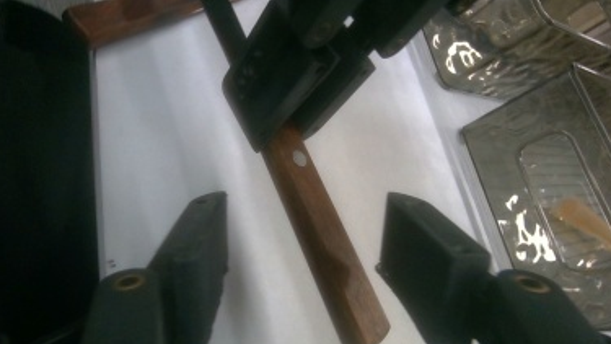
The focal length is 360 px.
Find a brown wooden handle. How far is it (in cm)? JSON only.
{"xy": [359, 318], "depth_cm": 10.0}
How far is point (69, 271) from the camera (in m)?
0.117
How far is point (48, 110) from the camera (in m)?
0.131
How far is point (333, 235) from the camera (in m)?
0.107
